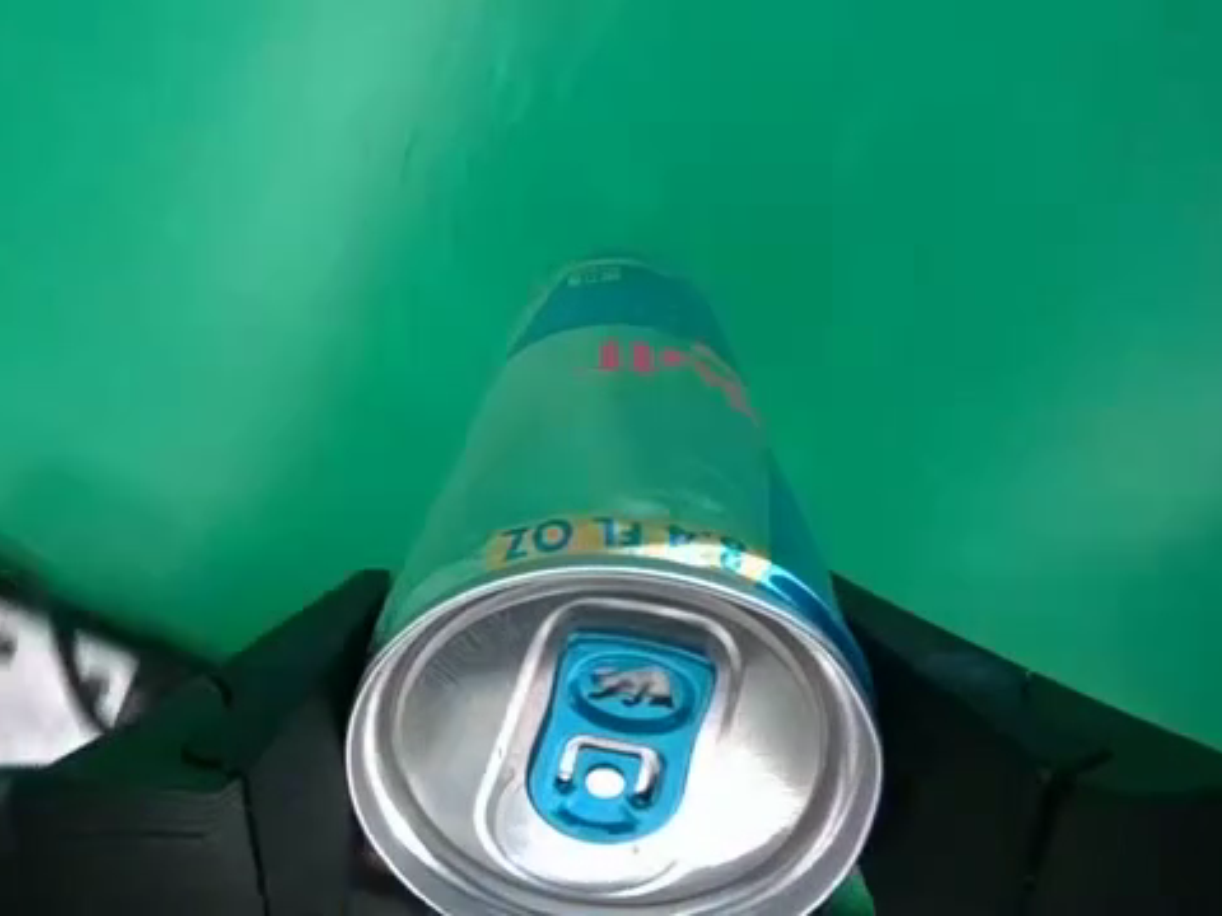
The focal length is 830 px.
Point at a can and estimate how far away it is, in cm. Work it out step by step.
Location: (617, 746)
Edges: (397, 585), (827, 589)
Span in the image = √((827 − 397)² + (589 − 585)²) = 430 px
Real span ≈ 4.2 cm
Depth = focal length × real span / span in the image = 830 × 4.2 / 430 = 8.1 cm
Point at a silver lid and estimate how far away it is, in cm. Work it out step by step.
Location: (752, 843)
Edges: (350, 739), (877, 739)
Span in the image = 877 − 350 = 527 px
Real span ≈ 5.0 cm
Depth = focal length × real span / span in the image = 830 × 5.0 / 527 = 7.9 cm
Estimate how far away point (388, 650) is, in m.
0.077
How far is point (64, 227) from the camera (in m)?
0.228
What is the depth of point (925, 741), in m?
0.075
